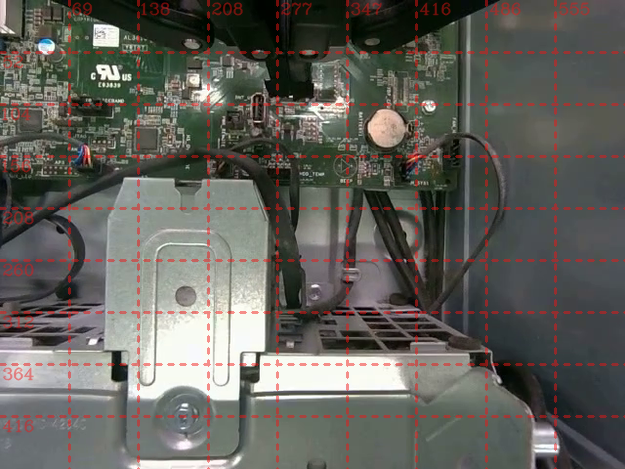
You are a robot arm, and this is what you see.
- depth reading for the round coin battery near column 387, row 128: 20.0 centimeters.
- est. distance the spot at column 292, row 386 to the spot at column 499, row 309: 10.2 centimeters.
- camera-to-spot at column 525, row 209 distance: 15.2 centimeters.
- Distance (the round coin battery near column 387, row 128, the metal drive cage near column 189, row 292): 13.3 centimeters.
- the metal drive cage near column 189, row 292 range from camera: 11.7 centimeters.
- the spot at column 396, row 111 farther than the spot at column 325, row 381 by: 8.4 centimeters.
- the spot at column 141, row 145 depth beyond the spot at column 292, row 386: 7.9 centimeters.
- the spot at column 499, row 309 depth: 16.9 centimeters.
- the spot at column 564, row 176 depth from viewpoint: 13.1 centimeters.
